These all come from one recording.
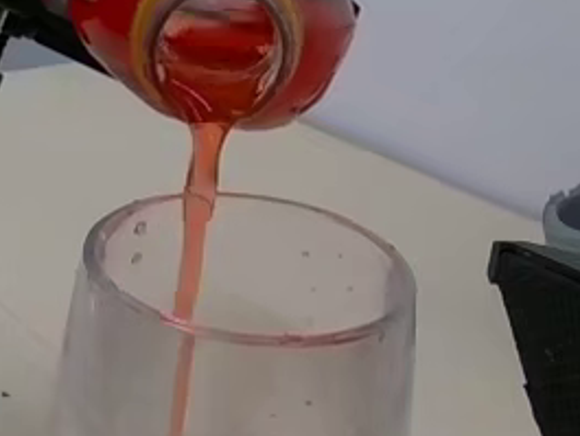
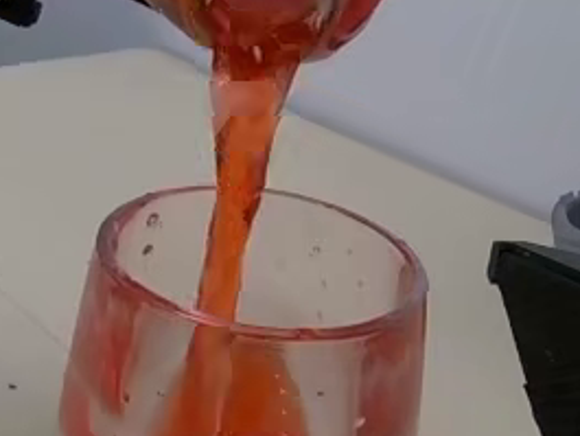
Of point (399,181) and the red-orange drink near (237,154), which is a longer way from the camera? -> point (399,181)
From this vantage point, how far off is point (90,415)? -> 16.2 cm
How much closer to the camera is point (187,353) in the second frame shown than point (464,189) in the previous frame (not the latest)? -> 57.1 cm
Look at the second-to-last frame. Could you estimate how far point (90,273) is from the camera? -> 15.6 cm
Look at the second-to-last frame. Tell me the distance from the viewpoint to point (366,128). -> 76.5 cm
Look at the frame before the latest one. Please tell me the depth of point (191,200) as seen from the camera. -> 16.9 cm
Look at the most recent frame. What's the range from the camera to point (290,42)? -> 16.2 cm
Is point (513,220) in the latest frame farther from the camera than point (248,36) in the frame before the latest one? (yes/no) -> yes
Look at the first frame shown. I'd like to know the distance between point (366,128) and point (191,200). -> 60.6 cm
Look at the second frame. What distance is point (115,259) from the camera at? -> 16.0 cm
